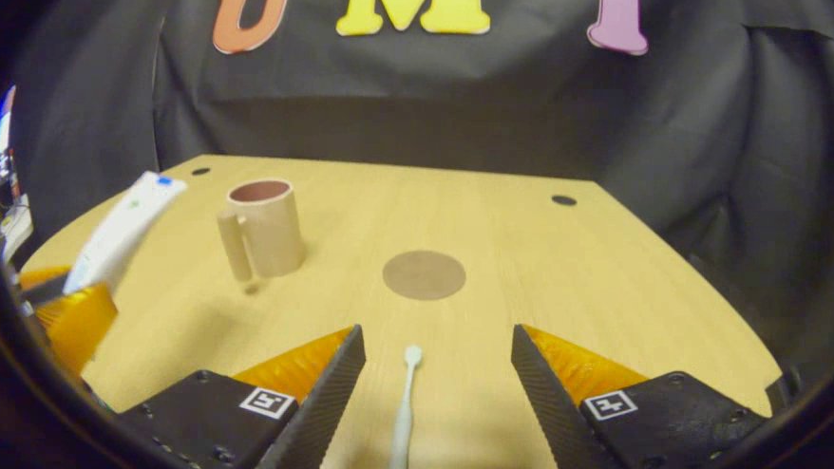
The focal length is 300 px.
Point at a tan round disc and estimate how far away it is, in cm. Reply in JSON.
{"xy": [422, 274], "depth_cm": 33.9}
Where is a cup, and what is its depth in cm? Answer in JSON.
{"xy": [256, 219], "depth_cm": 27.0}
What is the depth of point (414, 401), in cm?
17.7
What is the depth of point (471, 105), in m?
0.653
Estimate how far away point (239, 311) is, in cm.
23.7
